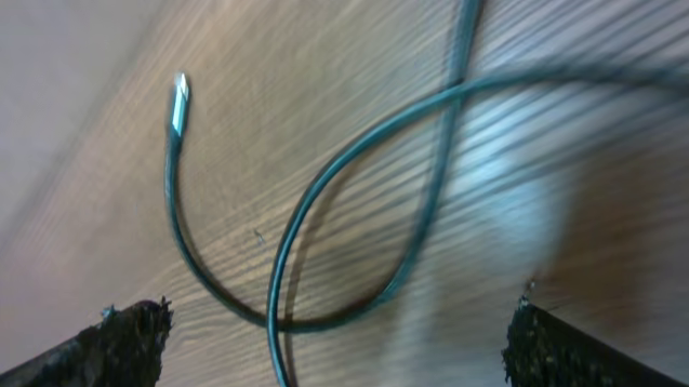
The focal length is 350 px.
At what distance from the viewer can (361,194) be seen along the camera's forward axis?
14.0cm

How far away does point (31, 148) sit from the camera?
0.260 metres

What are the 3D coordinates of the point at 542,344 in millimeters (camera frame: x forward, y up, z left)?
(81, -35, -46)

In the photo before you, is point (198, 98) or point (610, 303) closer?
point (610, 303)

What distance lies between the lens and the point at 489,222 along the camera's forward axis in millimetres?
116

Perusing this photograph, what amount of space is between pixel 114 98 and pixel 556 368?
27.7 cm

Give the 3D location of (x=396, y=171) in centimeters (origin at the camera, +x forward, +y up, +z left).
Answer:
(13.2, 0.8, -1.9)

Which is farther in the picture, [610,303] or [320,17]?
[320,17]

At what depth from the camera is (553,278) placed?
0.107m

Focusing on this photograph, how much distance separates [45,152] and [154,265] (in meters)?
0.146

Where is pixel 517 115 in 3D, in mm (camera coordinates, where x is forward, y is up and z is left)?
(110, 25, -54)

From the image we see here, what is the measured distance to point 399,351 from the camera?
5.30 inches

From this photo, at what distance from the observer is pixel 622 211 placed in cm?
9.8

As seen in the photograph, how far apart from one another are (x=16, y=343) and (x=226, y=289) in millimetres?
332

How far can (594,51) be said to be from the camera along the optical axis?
99mm

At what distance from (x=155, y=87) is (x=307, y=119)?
11.8 centimetres

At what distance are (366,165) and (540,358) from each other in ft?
0.274

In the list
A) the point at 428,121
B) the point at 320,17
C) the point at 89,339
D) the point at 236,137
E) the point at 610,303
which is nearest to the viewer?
the point at 89,339

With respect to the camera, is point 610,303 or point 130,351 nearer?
point 130,351

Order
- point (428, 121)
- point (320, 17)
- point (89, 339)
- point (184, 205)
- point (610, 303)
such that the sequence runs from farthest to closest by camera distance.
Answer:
point (184, 205)
point (320, 17)
point (428, 121)
point (610, 303)
point (89, 339)

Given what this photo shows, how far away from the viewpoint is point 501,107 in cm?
11.2

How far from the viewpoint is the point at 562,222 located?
10.5cm
